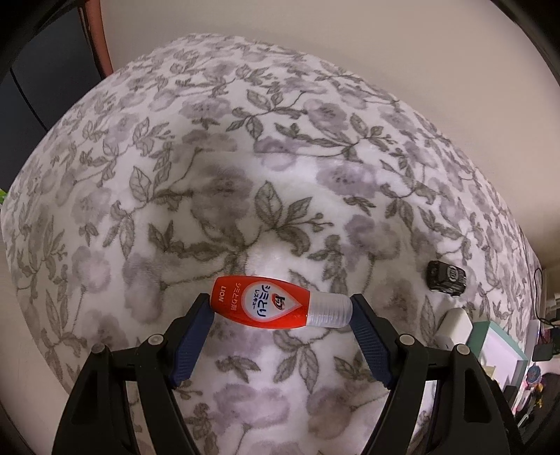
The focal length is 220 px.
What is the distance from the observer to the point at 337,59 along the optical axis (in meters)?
0.31

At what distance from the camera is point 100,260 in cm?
16.2

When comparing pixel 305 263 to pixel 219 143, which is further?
pixel 219 143

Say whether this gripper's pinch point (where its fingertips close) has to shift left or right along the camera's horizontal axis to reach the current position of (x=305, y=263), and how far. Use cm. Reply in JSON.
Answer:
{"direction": "right", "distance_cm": 2.4}

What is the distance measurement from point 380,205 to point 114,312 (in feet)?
0.97

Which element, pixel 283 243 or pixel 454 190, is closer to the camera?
pixel 283 243

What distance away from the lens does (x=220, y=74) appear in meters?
0.27

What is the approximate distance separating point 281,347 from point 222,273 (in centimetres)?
8.0

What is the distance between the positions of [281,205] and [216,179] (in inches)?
2.78

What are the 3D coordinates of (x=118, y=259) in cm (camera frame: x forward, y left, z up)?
(16.6, 15.6, -1.8)

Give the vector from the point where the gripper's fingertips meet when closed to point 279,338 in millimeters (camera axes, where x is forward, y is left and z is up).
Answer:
(34, -1, -46)

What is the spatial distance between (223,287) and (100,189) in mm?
218

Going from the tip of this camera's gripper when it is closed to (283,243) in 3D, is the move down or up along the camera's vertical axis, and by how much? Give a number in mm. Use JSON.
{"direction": "up", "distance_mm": 32}

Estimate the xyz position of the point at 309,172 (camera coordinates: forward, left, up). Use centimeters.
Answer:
(21.1, -3.2, 7.0)

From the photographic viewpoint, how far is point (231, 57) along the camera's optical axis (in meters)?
0.29

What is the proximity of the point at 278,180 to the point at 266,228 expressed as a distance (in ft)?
0.17

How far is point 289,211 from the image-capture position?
201mm

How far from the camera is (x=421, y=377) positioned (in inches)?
1.96

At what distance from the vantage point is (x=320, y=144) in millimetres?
235

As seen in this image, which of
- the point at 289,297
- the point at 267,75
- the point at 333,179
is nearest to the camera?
the point at 289,297

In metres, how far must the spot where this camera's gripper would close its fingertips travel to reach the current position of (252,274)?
0.05

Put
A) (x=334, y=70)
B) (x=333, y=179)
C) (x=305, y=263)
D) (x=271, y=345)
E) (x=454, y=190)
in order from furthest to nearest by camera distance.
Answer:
(x=334, y=70) → (x=454, y=190) → (x=333, y=179) → (x=305, y=263) → (x=271, y=345)

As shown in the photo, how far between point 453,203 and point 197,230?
0.34m

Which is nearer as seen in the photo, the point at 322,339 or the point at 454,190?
the point at 322,339

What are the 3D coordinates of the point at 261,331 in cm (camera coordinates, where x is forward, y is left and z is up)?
(16.5, 1.4, -7.5)

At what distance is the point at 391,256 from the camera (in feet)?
0.66

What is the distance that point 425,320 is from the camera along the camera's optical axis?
182mm
